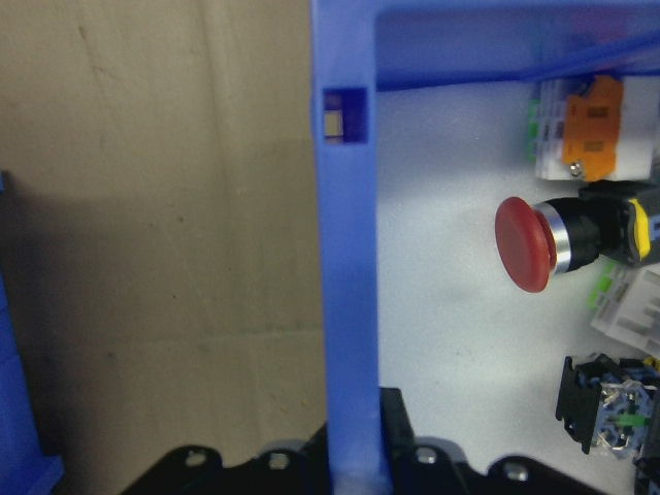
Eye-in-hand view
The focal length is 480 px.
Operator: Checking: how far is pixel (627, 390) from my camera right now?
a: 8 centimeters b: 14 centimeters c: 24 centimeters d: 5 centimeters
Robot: c
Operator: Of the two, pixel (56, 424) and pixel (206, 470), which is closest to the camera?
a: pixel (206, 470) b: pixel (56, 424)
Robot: a
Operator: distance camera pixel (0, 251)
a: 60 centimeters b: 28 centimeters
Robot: b
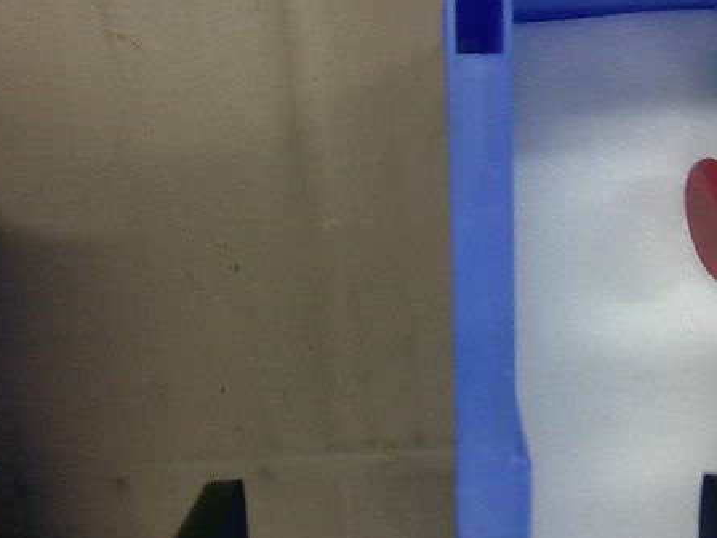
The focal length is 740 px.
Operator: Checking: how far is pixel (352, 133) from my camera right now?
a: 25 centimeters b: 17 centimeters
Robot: a
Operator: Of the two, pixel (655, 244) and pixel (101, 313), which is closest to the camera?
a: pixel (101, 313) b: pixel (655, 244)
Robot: b
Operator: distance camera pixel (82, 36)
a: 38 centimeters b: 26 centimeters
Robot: b
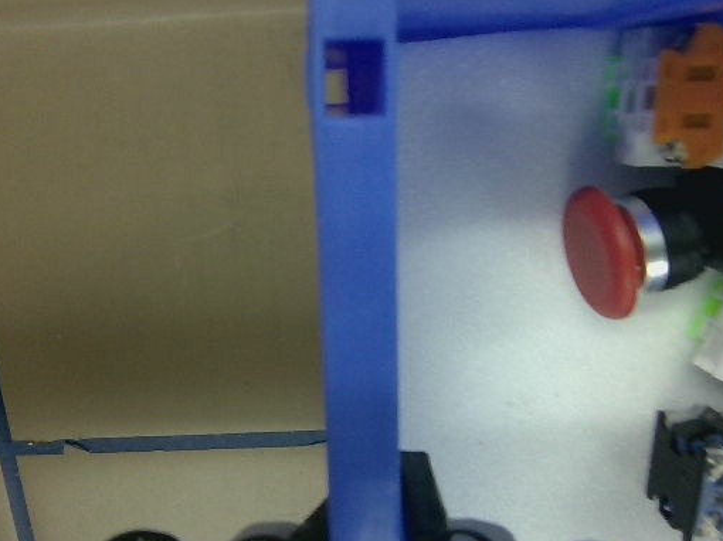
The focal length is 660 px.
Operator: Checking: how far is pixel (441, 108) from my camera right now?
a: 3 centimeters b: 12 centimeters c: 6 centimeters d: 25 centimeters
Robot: d
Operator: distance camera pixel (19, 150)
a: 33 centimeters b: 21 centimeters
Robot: a
